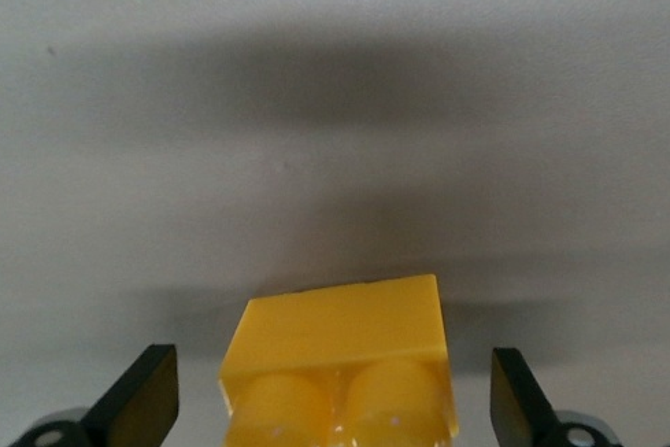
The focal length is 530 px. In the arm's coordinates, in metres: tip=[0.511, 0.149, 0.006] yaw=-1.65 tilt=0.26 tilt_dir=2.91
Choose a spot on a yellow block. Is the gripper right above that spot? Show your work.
Yellow block: at (328, 368)
Spot straight below the gripper: (336, 359)
Error right in the image ≈ 0.000 m
Error up in the image ≈ 0.015 m
Image right, in the arm's axes = (cos(yaw), sin(yaw)) = (cos(-1.65), sin(-1.65)) = (-0.079, -0.997)
Image up, in the arm's axes = (-sin(yaw), cos(yaw)) = (0.997, -0.079)
Move = error right × image right + error up × image up = 0.000 × (-0.079, -0.997) + 0.015 × (0.997, -0.079) = (0.015, -0.001) m
Target = tip + move = (0.511, 0.149) + (0.015, -0.001) = (0.526, 0.148) m
Length of the move = √(0.015² + (-0.001)²) = 0.015 m
Lined up (within 0.02 m)? 0.015 < 0.02, so yes
